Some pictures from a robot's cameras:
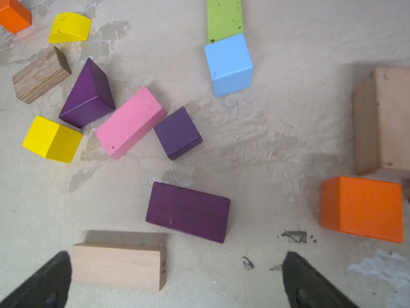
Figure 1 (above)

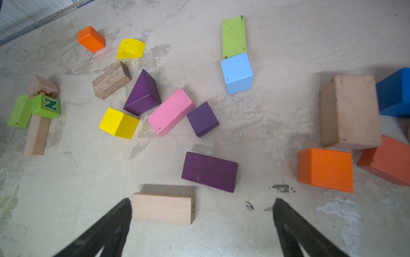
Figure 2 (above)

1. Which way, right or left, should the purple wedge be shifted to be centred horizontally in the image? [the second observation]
right
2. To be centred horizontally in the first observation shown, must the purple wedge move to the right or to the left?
right
